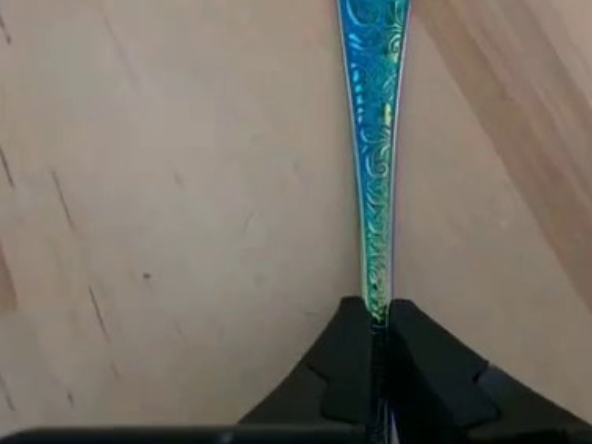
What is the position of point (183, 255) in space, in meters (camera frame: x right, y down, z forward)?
(-0.023, 0.007, 0.107)

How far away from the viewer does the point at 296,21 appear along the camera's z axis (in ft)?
0.379

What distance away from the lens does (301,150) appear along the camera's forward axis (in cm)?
11.0

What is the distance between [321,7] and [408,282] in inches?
2.56

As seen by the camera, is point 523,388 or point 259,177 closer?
point 523,388

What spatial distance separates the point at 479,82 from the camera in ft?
0.367

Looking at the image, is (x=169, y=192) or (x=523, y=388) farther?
(x=169, y=192)

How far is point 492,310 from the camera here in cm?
10.3

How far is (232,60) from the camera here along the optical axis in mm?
114

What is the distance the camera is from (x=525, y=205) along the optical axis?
0.106 m

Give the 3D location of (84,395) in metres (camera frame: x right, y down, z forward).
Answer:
(-0.041, 0.034, 0.102)

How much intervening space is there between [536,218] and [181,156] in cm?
7.7

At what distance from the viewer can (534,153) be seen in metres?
0.108

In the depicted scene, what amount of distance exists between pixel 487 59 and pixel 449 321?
0.196ft

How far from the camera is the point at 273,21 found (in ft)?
0.379

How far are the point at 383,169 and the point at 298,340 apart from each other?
0.130 ft

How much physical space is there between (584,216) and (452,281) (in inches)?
1.30

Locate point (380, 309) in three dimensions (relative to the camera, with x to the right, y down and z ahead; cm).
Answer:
(1.7, 1.8, 10.2)

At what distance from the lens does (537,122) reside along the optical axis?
0.360 ft

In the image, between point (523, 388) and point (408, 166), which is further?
point (408, 166)

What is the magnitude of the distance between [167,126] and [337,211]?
0.041 meters
